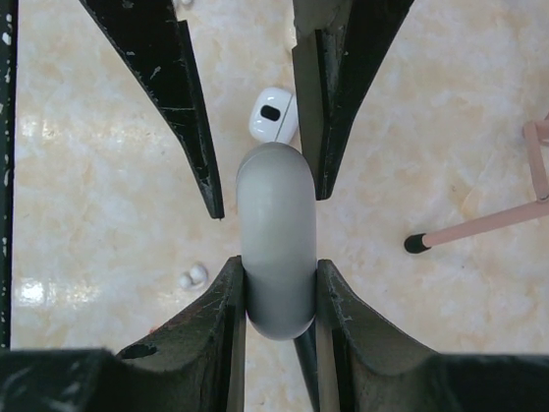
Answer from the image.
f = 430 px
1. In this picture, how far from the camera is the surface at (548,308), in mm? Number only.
471
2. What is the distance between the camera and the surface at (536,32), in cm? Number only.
44.3
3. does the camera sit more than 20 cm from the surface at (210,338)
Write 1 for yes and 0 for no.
0
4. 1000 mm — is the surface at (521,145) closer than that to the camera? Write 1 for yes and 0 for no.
1
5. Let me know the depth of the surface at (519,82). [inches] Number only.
17.5
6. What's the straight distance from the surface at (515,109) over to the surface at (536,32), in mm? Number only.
86
